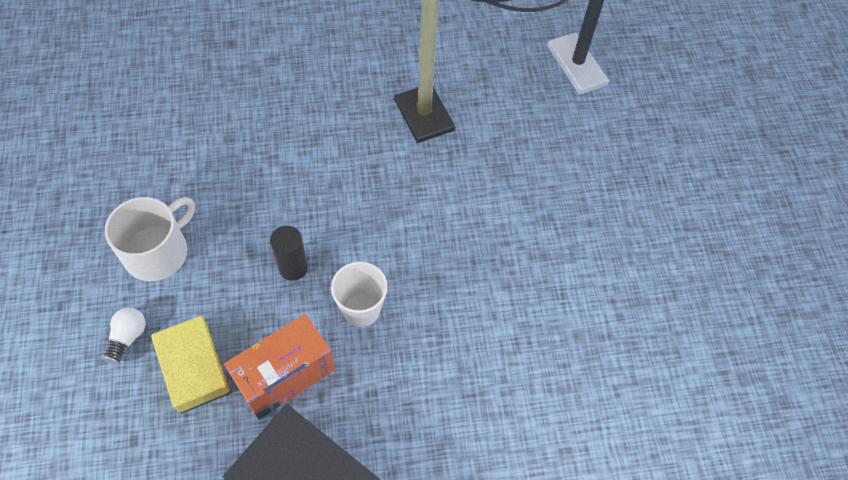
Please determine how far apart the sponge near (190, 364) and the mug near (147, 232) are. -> About 9.2in
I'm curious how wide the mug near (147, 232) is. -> About 4.0in
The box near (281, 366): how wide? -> About 4.5in
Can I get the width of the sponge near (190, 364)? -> About 2.8in
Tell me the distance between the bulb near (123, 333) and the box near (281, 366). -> About 8.9in
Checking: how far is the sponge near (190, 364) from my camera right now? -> About 38.9in
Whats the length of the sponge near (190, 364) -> About 4.4in
